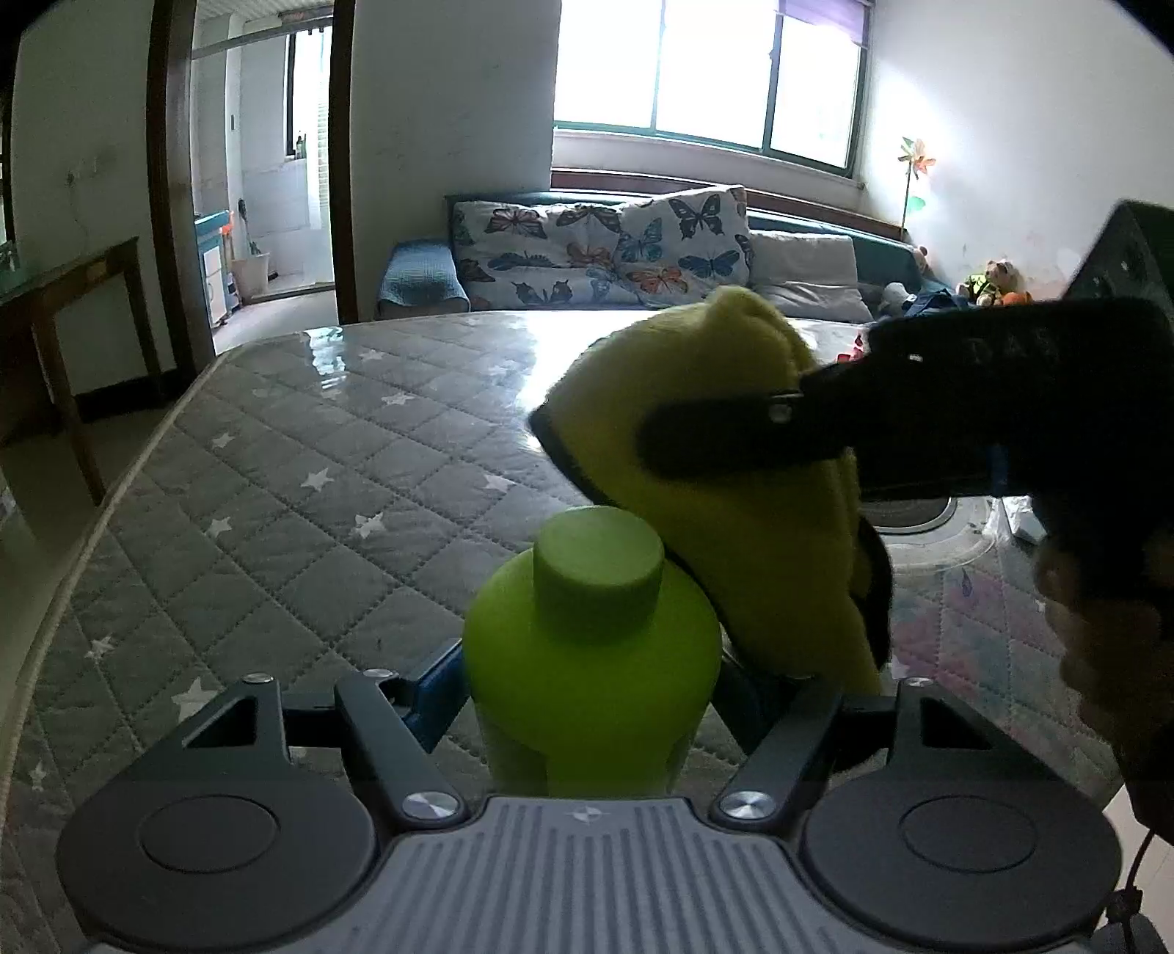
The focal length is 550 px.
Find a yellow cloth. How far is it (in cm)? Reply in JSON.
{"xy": [768, 544], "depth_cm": 12.7}
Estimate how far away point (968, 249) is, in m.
1.980
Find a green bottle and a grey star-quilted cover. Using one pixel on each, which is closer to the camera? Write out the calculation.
Green bottle: pixel (593, 643), depth ~ 10.8 cm
Grey star-quilted cover: pixel (315, 514), depth ~ 30.2 cm
Compare the depths: 10.8 < 30.2
Answer: green bottle
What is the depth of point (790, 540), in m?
0.125
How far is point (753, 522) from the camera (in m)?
0.129
